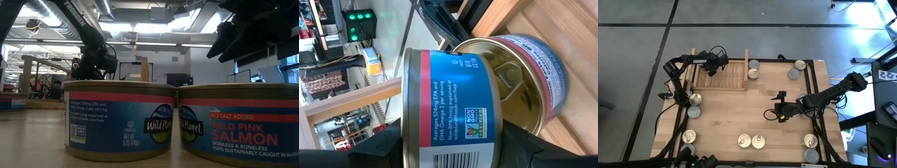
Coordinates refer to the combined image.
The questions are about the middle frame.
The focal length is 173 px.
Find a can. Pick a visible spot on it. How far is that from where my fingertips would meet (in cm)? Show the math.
Where the fingertips would meet: pixel (447, 120), depth ≈ 11.0 cm
Can: pixel (449, 115), depth ≈ 7.4 cm
Forward = object depth − fingertip depth = 7.4 − 11.0 = -3.6 cm
Right of the fingertips ≈ -0.2 cm
Down from the fingertips ≈ -0.8 cm
Total distance = √(forward² + right² + down²) = √((-3.6)² + (-0.2)² + (-0.8)²) = 3.7 cm
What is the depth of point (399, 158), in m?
0.067
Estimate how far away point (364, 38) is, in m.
3.072
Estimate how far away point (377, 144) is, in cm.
6.6
